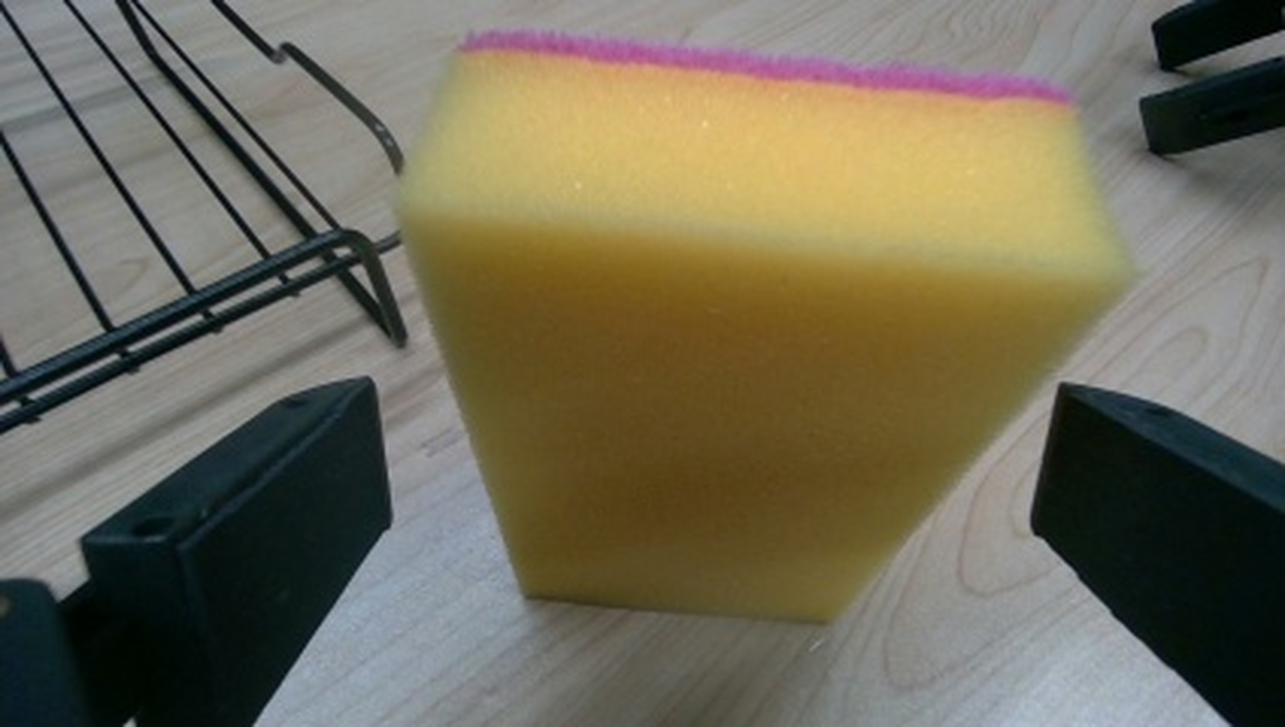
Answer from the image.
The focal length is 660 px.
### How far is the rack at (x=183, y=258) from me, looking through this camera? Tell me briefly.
About 7.9 inches.

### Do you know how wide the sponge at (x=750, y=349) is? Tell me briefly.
It measures about 2.6 inches.

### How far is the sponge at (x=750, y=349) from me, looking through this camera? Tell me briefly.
Around 2.8 inches.

